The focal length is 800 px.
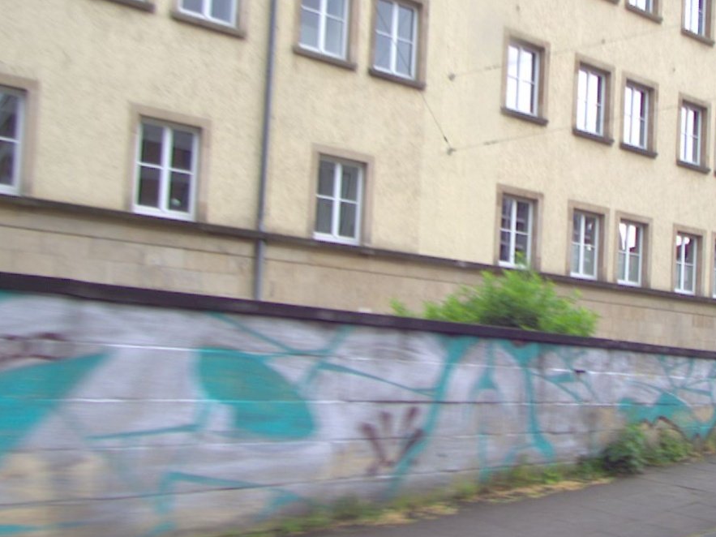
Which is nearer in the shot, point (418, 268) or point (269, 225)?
point (269, 225)

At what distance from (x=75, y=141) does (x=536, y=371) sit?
35.8ft

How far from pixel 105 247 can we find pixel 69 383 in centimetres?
1110

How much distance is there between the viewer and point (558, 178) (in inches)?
819

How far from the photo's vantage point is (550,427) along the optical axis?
24.1 ft

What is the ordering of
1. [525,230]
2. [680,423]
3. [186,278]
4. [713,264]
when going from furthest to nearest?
1. [713,264]
2. [525,230]
3. [186,278]
4. [680,423]

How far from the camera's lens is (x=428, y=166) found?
61.9 ft

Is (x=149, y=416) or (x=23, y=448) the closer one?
(x=23, y=448)

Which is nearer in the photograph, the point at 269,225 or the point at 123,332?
the point at 123,332

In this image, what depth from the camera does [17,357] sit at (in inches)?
178

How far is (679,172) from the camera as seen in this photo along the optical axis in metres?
23.1

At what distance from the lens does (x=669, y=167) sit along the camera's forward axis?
901 inches

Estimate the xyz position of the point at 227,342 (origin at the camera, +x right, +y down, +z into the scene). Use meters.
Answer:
(-0.83, 0.47, 5.32)

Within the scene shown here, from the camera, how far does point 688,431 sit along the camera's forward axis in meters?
8.92

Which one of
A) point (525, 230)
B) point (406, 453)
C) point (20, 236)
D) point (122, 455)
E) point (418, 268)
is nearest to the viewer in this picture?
point (122, 455)

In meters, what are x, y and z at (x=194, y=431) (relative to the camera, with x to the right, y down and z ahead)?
(-1.01, 0.98, 5.12)

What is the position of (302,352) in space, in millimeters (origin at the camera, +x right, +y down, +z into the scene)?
(-370, 564, 5668)

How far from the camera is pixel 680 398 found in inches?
348

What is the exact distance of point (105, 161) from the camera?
15.5 m

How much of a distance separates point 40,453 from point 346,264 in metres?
13.2

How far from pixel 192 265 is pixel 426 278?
212 inches

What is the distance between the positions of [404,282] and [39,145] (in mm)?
7693

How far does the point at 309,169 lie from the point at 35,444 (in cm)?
1324
